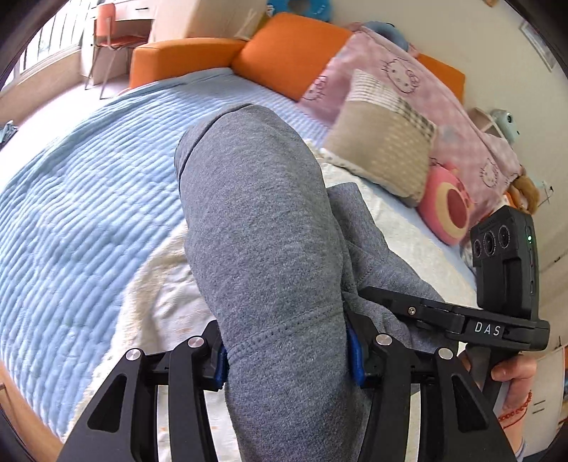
Prompt: Camera-to-pink blanket at (408,82) range in centimetres? Just the number.
Response: 58.3

Prompt: How far is the grey sweatshirt at (263,249) from where the picture was taken in centimetres? Just the number.
Response: 8.7

Prompt: Could you estimate how far the pink plush at (447,210) is from the camera in centimetres? Just the number.
Response: 64.7

